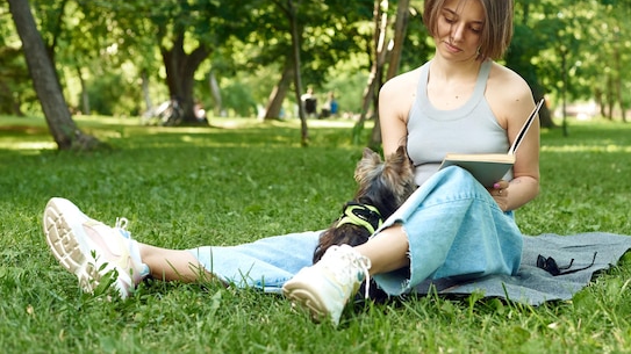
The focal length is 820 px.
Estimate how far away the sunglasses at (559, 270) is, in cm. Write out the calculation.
Endpoints: (536, 265), (594, 263)
Physical size: about 27.7 cm
Apparent size = sqrt((594 - 536)^2 + (265 - 263)^2) = 58 px
Depth = focal length * physical size / apparent size = 820 * 27.7 / 58 = 391.6 cm
